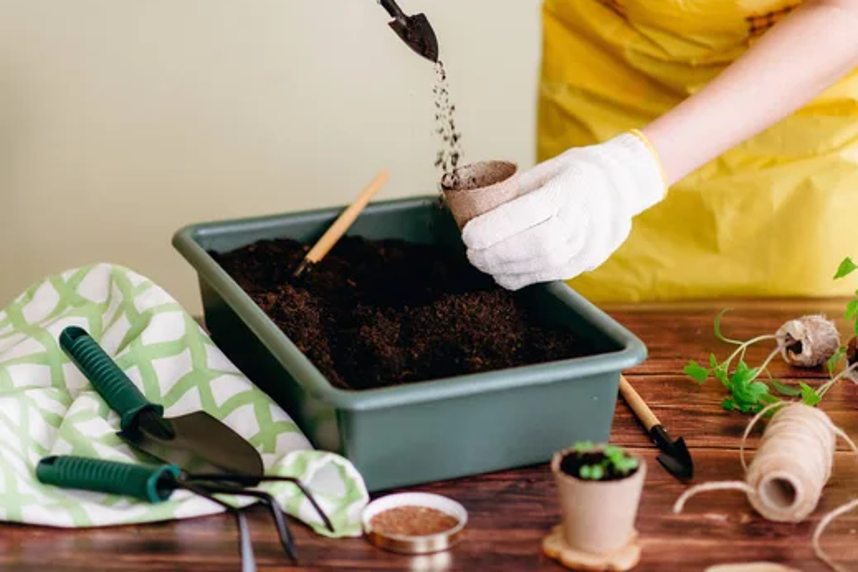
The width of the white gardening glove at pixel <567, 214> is 0.1 metres.
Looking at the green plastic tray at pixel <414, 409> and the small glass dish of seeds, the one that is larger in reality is the green plastic tray.
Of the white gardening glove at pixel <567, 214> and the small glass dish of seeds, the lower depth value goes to the small glass dish of seeds.
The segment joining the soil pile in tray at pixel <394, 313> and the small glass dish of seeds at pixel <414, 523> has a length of 0.2 metres.
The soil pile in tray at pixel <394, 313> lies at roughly 1.5 metres from the camera.
